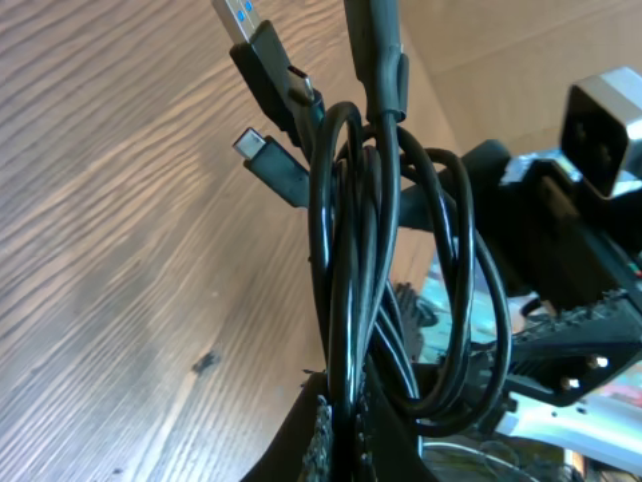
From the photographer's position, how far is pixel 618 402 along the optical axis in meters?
0.400

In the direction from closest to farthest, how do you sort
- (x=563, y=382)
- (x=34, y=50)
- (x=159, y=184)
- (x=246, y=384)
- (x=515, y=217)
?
(x=563, y=382), (x=515, y=217), (x=34, y=50), (x=159, y=184), (x=246, y=384)

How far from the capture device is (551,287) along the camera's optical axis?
21.6cm

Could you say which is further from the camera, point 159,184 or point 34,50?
point 159,184

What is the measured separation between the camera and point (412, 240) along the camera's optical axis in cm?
67.4

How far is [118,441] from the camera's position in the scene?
1.024 feet

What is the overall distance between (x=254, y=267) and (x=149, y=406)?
5.97 inches

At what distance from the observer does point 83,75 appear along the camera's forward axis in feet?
1.080

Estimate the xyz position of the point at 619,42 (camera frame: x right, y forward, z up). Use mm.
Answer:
(469, 647, 312)

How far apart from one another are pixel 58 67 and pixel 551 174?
334 mm

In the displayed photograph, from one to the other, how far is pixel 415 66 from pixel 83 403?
711 millimetres

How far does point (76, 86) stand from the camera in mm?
324

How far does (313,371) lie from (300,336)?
0.141ft

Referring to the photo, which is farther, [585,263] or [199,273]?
[199,273]

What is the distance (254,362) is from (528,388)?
27.2 centimetres

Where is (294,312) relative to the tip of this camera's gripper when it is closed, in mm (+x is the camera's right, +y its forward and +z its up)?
(-32, 366, -41)

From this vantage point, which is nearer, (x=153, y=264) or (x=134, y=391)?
(x=134, y=391)

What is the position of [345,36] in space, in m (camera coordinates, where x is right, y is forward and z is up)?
(0.035, 0.608, 0.286)

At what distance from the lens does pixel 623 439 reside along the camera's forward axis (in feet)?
1.231

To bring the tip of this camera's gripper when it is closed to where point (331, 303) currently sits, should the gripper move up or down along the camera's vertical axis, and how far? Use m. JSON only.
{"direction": "up", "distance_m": 0.021}

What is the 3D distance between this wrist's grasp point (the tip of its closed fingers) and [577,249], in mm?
160

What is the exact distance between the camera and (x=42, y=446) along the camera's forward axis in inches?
10.96

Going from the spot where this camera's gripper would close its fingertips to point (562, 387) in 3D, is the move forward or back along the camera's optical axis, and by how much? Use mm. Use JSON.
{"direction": "forward", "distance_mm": 96}

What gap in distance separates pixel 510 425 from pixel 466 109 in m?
0.612

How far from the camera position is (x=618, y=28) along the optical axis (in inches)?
25.06

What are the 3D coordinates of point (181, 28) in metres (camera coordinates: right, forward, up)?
(-0.126, 0.401, 0.192)

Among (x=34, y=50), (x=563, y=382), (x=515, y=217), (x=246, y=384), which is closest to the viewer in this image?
(x=563, y=382)
